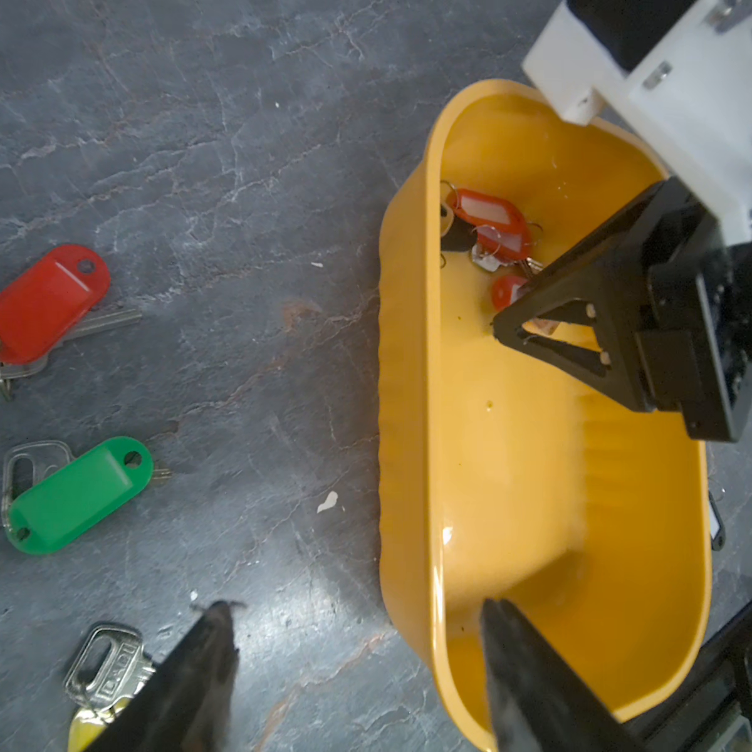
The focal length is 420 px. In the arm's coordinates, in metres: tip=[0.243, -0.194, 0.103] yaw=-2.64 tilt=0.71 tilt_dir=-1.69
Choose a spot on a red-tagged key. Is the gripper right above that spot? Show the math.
Red-tagged key: pixel (51, 296)
Going straight down, the gripper lands at: (259, 524)
Offset right in the picture ≈ -0.077 m
Offset up in the picture ≈ 0.083 m
Picture right, in the arm's axes = (cos(yaw), sin(yaw)) = (cos(-2.64), sin(-2.64)) = (-0.877, -0.481)
Picture up, in the arm's axes = (-sin(yaw), cos(yaw)) = (0.481, -0.877)
Move = offset right * picture right + offset up * picture up = -0.077 * (-0.877, -0.481) + 0.083 * (0.481, -0.877) = (0.107, -0.036) m
New position = tip + move = (0.243, -0.194) + (0.107, -0.036) = (0.350, -0.230) m
Distance to move = sqrt(0.107^2 + (-0.036)^2) = 0.113 m
Lined up (within 0.02 m)? 0.113 >= 0.02, so no
